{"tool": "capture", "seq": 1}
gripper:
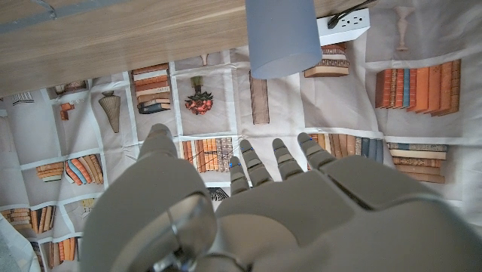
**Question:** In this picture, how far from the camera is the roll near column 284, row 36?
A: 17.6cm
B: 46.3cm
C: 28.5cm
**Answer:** A

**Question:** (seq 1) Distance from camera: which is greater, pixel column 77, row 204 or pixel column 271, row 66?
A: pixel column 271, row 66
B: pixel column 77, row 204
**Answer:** B

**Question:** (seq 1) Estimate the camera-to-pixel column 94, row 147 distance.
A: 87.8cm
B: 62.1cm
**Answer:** B

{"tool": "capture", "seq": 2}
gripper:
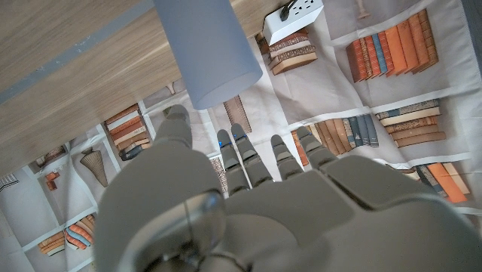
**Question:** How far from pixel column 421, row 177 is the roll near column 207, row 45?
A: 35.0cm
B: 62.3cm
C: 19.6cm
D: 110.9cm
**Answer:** B

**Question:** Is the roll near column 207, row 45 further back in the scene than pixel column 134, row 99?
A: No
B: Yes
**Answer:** A

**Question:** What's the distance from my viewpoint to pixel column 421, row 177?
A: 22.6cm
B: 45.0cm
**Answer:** B

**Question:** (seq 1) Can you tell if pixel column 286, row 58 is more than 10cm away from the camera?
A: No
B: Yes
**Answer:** B

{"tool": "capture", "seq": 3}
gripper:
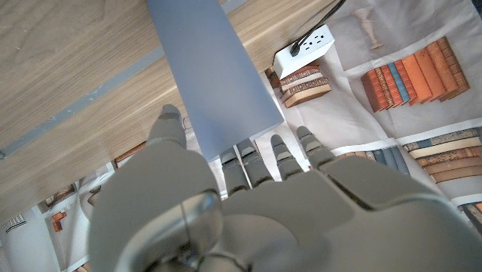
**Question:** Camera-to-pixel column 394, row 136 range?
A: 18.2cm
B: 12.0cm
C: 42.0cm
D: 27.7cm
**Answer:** C

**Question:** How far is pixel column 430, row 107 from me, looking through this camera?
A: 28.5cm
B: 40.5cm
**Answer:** B

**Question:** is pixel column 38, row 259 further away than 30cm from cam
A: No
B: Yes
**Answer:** B

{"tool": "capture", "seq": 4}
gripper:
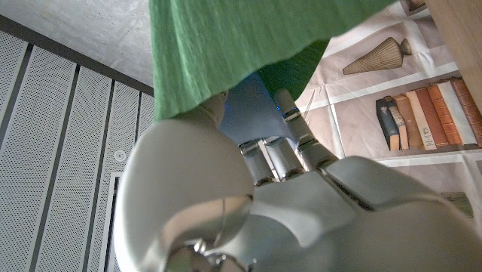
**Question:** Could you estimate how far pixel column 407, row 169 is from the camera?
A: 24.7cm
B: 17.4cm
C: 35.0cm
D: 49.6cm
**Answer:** C

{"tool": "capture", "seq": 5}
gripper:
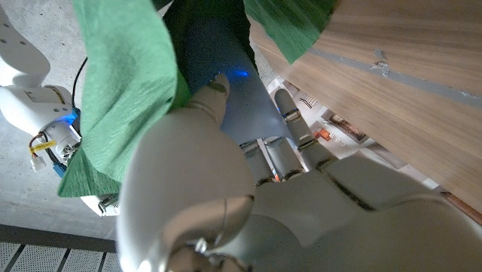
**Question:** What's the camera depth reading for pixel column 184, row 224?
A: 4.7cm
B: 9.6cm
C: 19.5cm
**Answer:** A

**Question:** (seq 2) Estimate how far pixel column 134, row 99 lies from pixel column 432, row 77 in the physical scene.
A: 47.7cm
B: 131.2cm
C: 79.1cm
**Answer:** C

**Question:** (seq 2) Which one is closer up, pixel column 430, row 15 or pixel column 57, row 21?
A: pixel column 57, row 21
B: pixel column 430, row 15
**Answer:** A

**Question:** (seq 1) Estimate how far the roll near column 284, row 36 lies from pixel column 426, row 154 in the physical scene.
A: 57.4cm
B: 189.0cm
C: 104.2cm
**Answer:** A

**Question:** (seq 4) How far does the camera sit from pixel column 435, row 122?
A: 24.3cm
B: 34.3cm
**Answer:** B

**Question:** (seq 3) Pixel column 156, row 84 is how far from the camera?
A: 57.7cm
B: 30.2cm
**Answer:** B

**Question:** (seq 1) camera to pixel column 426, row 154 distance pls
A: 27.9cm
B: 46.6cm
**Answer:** B

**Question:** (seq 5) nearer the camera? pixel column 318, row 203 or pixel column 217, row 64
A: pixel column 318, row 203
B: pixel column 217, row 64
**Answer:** A

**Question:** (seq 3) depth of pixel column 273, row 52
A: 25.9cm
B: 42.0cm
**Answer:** B

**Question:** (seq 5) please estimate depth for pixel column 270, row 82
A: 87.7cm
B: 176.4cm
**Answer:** A

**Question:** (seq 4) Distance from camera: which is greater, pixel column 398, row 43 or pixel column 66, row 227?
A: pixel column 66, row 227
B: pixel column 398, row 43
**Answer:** A

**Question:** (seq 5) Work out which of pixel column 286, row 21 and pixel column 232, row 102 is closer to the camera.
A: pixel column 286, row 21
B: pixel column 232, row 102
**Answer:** B

